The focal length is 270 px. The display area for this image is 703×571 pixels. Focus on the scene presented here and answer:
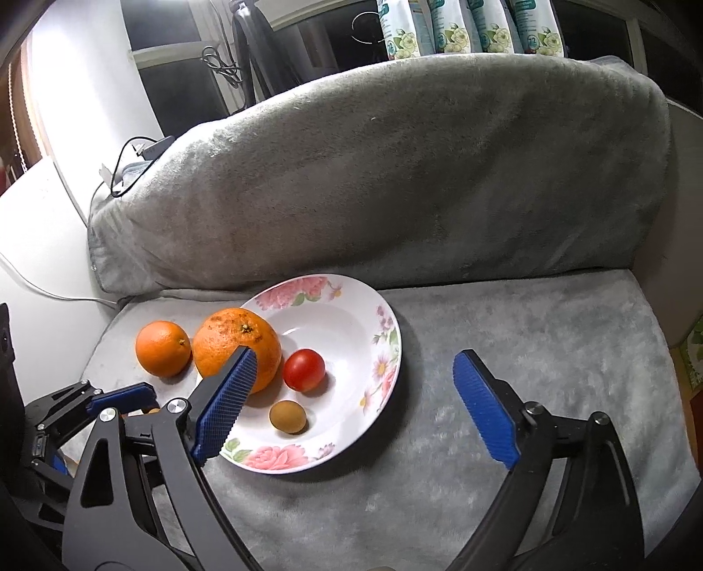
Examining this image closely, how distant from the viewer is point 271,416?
6.59 inches

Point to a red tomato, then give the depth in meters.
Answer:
(303, 370), 0.181 meters

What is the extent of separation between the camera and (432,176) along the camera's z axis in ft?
0.586

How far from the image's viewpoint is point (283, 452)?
144mm

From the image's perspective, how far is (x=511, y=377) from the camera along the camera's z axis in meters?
0.157

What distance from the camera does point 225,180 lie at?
0.661 ft

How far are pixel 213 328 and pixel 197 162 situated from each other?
146mm

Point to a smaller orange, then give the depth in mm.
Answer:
(163, 348), 222 mm

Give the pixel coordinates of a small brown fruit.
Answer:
(288, 417)

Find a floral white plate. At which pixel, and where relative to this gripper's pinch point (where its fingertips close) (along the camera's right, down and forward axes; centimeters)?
[351, 316], offset (-0.2, -0.4, 9.3)

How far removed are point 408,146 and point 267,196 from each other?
11.7 cm

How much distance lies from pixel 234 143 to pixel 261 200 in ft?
0.178

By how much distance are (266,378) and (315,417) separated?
4.7 centimetres

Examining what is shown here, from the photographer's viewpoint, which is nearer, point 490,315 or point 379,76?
point 379,76

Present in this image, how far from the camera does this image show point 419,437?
5.88 inches

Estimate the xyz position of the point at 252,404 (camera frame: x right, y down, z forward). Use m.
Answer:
(-0.084, 0.106, 0.197)

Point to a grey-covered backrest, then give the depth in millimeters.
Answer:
[395,175], 183 millimeters

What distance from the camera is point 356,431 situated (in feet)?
0.452

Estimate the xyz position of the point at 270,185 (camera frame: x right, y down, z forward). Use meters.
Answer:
(-0.066, -0.073, 0.201)

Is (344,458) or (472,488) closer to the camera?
(472,488)

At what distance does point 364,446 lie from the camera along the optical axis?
6.06 inches

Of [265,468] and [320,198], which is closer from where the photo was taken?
[265,468]
